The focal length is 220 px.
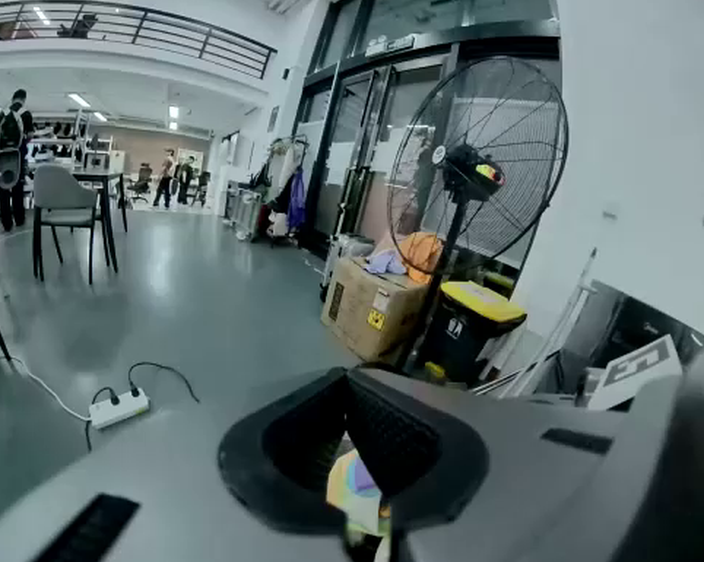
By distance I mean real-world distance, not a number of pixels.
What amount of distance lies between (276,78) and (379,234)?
13.056 feet

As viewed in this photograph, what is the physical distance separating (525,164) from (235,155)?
16.736 ft

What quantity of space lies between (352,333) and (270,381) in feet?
1.79

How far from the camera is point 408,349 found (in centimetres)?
97.0

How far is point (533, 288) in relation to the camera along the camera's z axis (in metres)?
1.08

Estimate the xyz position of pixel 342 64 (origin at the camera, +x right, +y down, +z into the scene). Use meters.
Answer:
(-0.104, -3.021, 2.272)

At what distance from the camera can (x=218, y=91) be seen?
291.1 cm

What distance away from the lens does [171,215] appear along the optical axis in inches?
131.83

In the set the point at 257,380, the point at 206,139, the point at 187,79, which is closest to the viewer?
the point at 257,380

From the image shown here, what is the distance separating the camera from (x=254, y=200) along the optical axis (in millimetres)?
2783

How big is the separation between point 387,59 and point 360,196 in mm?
1712

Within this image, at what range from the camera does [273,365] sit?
1064 millimetres

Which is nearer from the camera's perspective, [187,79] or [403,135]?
[403,135]

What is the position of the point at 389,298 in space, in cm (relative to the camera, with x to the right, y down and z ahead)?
(18.8, 9.0, 111.4)

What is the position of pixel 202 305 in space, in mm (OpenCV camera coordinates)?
(-1002, 186, 1318)

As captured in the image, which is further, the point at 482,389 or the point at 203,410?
the point at 482,389

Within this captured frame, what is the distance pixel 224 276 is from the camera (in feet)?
5.89

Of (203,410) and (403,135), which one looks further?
(403,135)

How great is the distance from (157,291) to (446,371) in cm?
199.1

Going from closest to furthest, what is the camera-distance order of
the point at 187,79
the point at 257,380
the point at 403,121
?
the point at 257,380 < the point at 403,121 < the point at 187,79

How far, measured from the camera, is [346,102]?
2.41 metres

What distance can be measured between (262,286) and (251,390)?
1.09 metres

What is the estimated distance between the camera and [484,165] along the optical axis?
0.62 m
